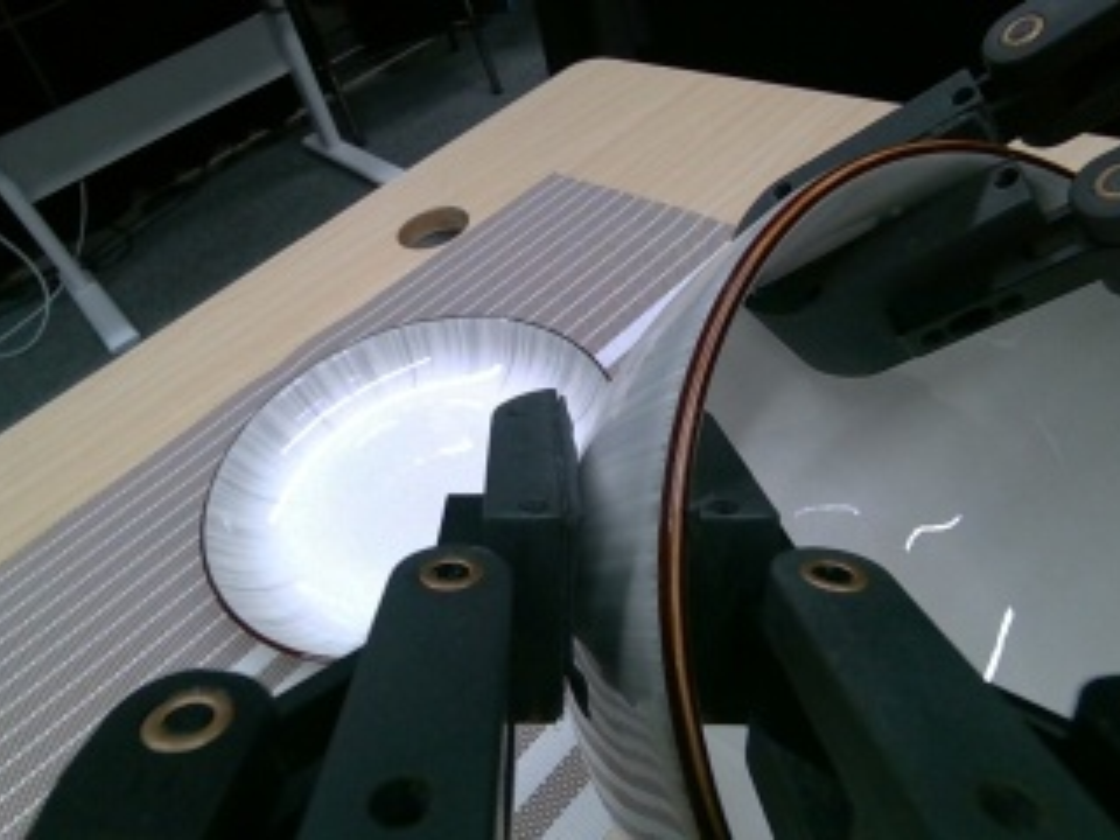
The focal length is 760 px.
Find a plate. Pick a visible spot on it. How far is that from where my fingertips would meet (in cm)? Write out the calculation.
Where the fingertips would meet: at (596, 470), depth ≈ 11.4 cm
Plate: at (348, 460), depth ≈ 35.9 cm
Forward = object depth - fingertip depth = 35.9 - 11.4 = 24.5 cm
Right of the fingertips ≈ -9.6 cm
Down from the fingertips ≈ 1.1 cm
Distance = sqrt(forward^2 + right^2 + down^2) = sqrt(24.5^2 + (-9.6)^2 + 1.1^2) = 26.3 cm
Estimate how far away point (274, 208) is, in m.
2.017
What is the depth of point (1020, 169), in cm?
9.5
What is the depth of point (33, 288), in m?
1.924
